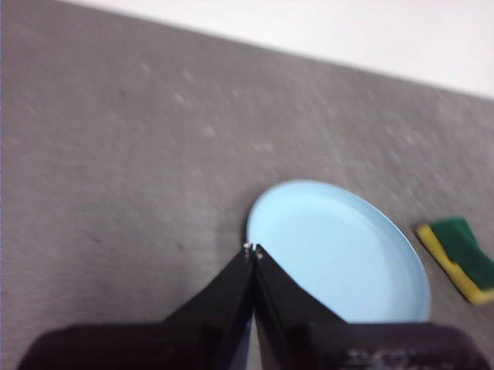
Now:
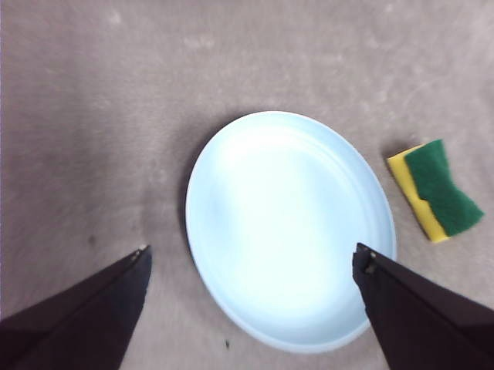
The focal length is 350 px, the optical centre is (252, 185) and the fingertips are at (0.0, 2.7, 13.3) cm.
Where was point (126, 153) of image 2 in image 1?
[208, 200]
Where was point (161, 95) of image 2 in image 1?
[234, 172]
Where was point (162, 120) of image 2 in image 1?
[233, 185]
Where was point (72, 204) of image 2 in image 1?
[170, 224]
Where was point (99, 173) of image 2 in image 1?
[189, 210]
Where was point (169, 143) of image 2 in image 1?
[237, 199]
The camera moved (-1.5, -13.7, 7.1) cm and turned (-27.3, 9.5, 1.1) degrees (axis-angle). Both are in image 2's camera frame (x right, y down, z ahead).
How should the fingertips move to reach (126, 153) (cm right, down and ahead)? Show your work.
In image 1: (208, 200)
Lens distortion: small
With the camera's turn undone = (208, 200) rotated by (27.3, -9.5, -1.1) degrees = (137, 21)
Shift in y = 21 - 153 = -132 px
Pixels from centre = 21 - 185 = -164 px
Depth = (focal length * move down - pixels from centre * move ahead) / shift = (350 * (-13.7) - (-164) * 7.1) / (-132) = (-4795 - (-1164.4)) / (-132) = -3630.6 / (-132) = 27.5 cm
Right of the camera = (x - centre x) * depth / focal length = (126 - 252) * 27.5 / 350 = -9.9 cm
Down from the camera = (y - centre y) * depth / focal length = (153 - 185) * 27.5 / 350 = -2.5 cm
Offset = (right, down, depth) - fingertips = (-9.9, -2.5, 27.5) - (0.0, 2.7, 13.3) = (-9.9, -5.2, 14.2) cm
Would closing now pinch that exact spot? no
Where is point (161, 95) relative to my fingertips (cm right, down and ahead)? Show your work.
In image 1: (234, 172)
Lens distortion: small
With the camera's turn undone = (234, 172) rotated by (27.3, -9.5, -1.1) degrees = (164, -15)
Shift in y = -15 - 95 = -110 px
Pixels from centre = -15 - 185 = -200 px
Depth = (focal length * move down - pixels from centre * move ahead) / shift = (350 * (-13.7) - (-200) * 7.1) / (-110) = (-4795 - (-1420)) / (-110) = -3375 / (-110) = 30.7 cm
Right of the camera = (x - centre x) * depth / focal length = (161 - 252) * 30.7 / 350 = -8.0 cm
Down from the camera = (y - centre y) * depth / focal length = (95 - 185) * 30.7 / 350 = -7.9 cm
Offset = (right, down, depth) - fingertips = (-8.0, -7.9, 30.7) - (0.0, 2.7, 13.3) = (-8.0, -10.6, 17.4) cm
Would closing now pinch that exact spot? no
